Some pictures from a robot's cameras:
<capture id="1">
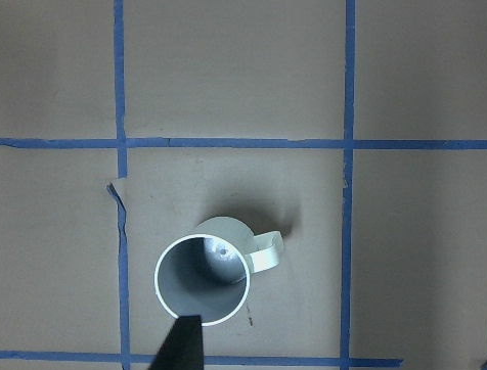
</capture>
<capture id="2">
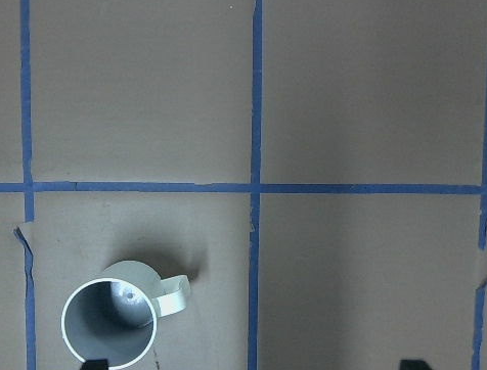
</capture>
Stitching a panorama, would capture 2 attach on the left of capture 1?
no
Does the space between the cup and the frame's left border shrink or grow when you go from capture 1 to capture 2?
shrink
